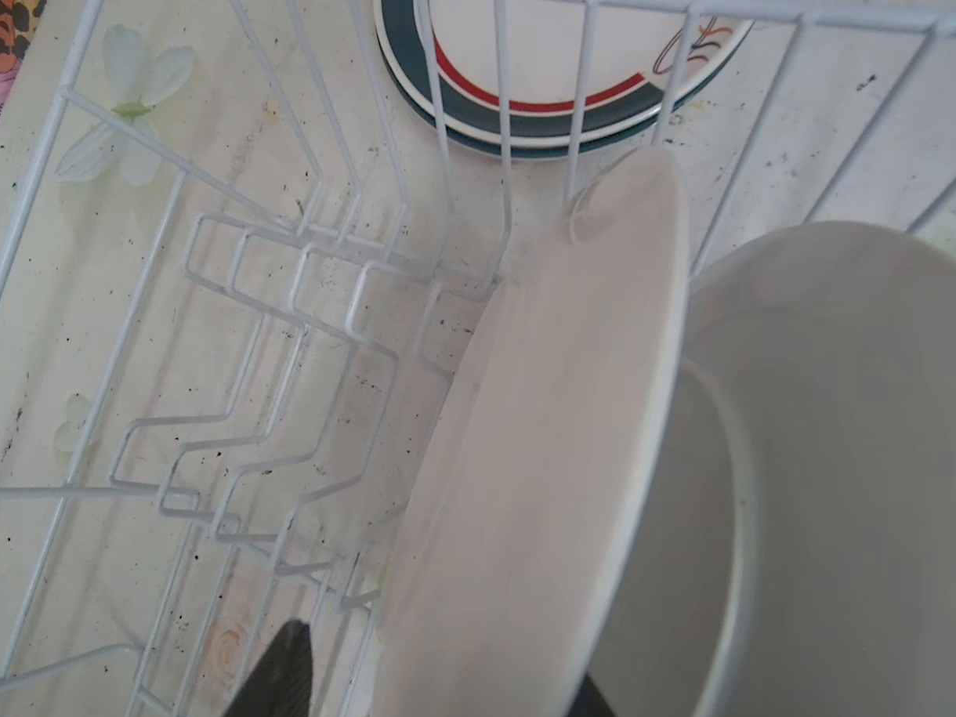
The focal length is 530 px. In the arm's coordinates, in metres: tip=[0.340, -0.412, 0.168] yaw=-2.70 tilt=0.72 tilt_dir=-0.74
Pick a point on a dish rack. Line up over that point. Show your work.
Dish rack: at (255, 356)
Spot straight below the gripper: (518, 539)
Error right in the picture ≈ -0.137 m
Error up in the picture ≈ 0.086 m
Picture right, in the arm's axes = (cos(yaw), sin(yaw)) = (cos(-2.70), sin(-2.70)) = (-0.904, -0.427)
Picture up, in the arm's axes = (-sin(yaw), cos(yaw)) = (0.427, -0.904)
Move = error right × picture right + error up × picture up = -0.137 × (-0.904, -0.427) + 0.086 × (0.427, -0.904) = (0.161, -0.019) m
New position = tip + move = (0.340, -0.412) + (0.161, -0.019) = (0.501, -0.431) m
Length of the move = √(0.161² + (-0.019)²) = 0.162 m
Lined up to begin with (within 0.02 m)? 0.162 ≥ 0.02, so no
